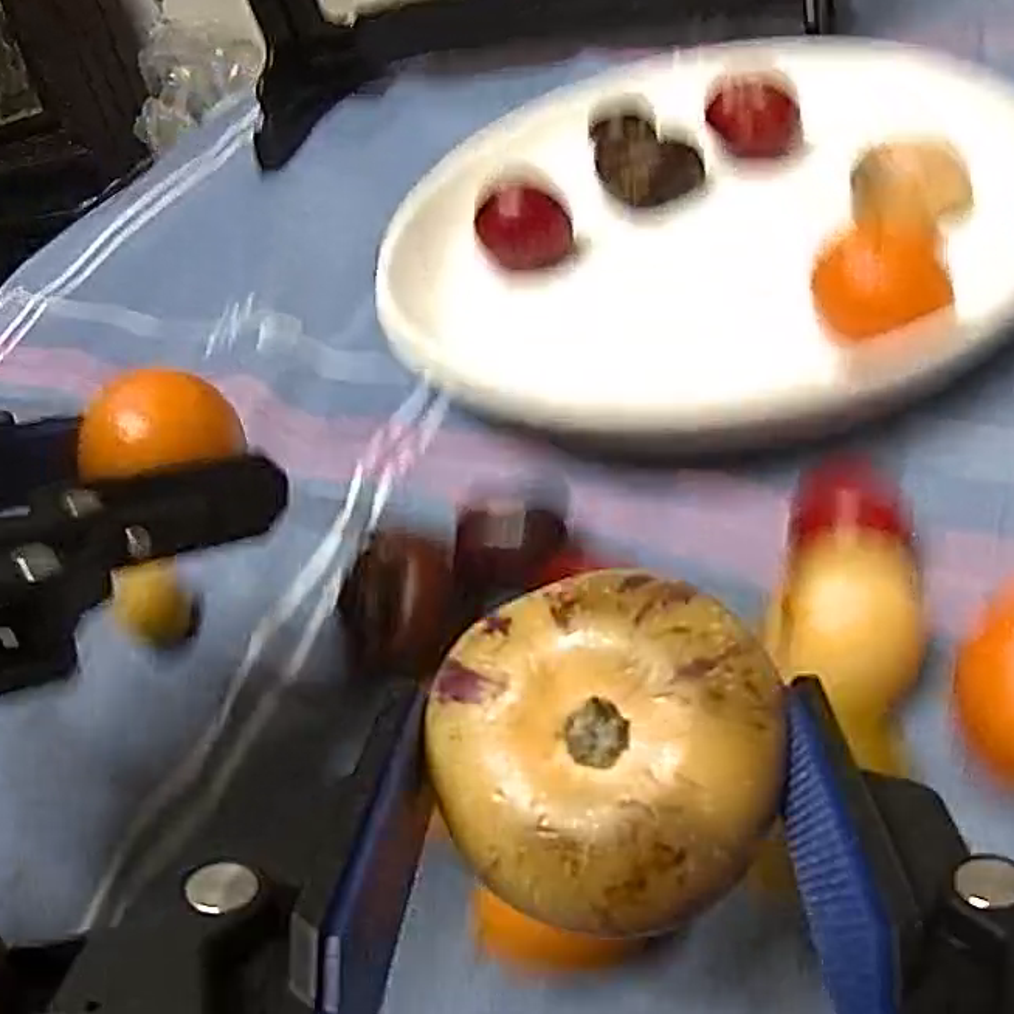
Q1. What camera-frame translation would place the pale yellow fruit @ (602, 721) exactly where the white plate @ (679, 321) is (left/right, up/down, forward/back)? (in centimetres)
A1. right by 2.4 centimeters, up by 7.7 centimeters and forward by 21.4 centimeters

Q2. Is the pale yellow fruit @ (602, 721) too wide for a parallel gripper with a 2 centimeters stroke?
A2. yes

